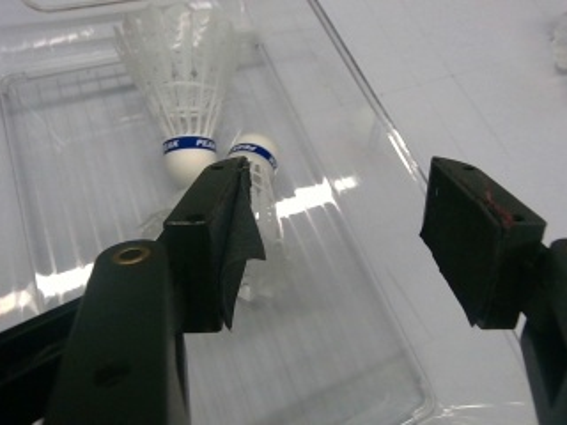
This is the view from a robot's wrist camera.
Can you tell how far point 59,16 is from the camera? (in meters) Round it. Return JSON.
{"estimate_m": 0.26}
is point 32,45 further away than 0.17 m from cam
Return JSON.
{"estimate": true}
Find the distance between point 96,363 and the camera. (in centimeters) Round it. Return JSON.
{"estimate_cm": 6}
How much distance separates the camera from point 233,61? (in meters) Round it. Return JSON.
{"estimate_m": 0.20}
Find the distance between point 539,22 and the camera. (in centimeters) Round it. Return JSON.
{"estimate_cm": 30}
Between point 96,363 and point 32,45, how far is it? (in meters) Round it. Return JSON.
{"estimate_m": 0.26}
